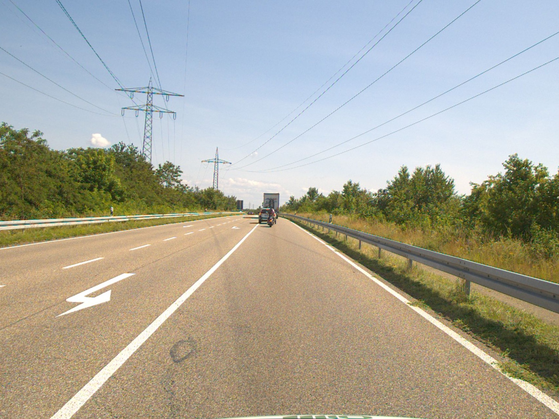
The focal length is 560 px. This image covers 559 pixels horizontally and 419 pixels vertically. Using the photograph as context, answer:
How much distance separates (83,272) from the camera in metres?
12.7

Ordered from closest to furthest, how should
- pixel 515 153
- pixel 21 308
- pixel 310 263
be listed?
pixel 21 308 → pixel 310 263 → pixel 515 153

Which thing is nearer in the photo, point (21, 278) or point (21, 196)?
point (21, 278)

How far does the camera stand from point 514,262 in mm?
16451

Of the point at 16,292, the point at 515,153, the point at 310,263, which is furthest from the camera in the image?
the point at 515,153

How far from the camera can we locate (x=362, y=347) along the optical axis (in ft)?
20.5

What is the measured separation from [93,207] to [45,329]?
40.3m

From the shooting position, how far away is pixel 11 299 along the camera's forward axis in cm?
903

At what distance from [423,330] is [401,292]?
3.54 meters

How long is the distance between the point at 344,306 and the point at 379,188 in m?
62.0

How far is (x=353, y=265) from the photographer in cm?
1574

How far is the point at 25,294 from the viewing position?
9552 mm

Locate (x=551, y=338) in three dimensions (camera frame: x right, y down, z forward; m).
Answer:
(3.06, 1.38, 6.26)

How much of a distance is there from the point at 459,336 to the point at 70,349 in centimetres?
451

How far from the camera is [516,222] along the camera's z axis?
71.9ft

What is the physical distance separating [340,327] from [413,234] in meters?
20.8

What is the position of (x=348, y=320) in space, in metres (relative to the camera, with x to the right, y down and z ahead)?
(0.94, 1.45, 7.74)

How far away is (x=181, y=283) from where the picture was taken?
11268 mm

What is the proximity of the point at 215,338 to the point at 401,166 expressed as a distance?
218 ft

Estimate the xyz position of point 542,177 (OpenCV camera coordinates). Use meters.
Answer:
(10.39, -1.21, 21.97)

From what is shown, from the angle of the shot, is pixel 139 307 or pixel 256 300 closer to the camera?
pixel 139 307

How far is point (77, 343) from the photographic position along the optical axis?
20.5 ft

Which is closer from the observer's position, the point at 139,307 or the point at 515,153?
the point at 139,307
